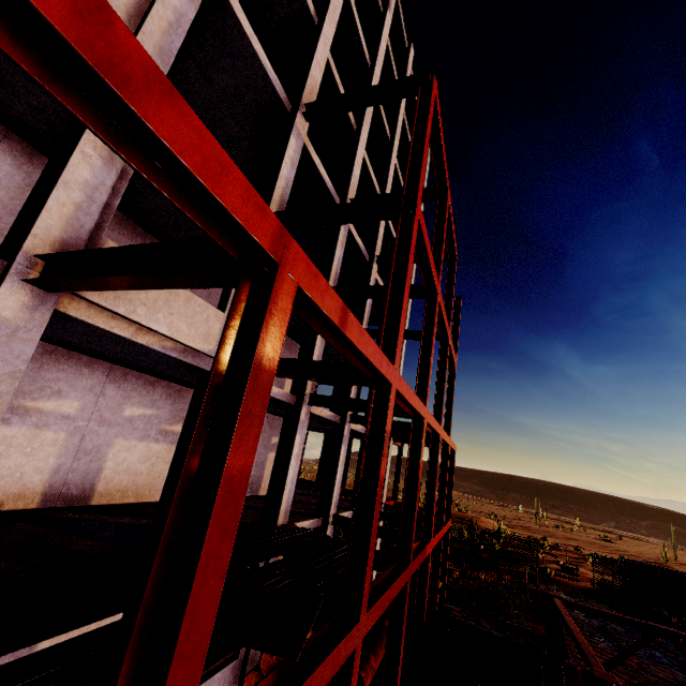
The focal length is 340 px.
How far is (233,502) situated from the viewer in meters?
2.44

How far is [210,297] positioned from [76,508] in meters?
7.41

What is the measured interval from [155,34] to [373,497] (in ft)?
28.8

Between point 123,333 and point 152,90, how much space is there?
5.17 m

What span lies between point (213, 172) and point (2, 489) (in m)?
9.57

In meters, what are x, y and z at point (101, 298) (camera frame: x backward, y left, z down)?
(-5.41, 3.82, -0.70)

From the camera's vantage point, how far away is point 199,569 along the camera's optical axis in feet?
7.15

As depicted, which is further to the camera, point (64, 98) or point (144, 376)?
point (144, 376)

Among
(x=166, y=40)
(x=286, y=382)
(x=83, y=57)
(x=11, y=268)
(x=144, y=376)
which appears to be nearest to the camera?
(x=83, y=57)

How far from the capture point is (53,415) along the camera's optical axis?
833 centimetres

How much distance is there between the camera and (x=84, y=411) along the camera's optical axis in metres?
8.97

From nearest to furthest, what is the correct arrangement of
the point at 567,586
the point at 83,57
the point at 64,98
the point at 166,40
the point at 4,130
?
1. the point at 83,57
2. the point at 64,98
3. the point at 166,40
4. the point at 4,130
5. the point at 567,586

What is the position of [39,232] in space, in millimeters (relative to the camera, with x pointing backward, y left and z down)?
(-4516, 4001, -1461)

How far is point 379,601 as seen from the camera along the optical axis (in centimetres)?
619

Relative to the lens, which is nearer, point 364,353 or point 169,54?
point 364,353

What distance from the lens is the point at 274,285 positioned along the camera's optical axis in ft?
9.15

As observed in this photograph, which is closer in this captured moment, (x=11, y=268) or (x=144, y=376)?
(x=11, y=268)

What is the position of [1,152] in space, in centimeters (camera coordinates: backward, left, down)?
(-726, 722, -403)

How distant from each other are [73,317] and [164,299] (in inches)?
58.1

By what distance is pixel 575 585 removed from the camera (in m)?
26.2

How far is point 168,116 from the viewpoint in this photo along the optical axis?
183cm

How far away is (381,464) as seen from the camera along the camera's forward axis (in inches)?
231

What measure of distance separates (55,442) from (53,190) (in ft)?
21.8
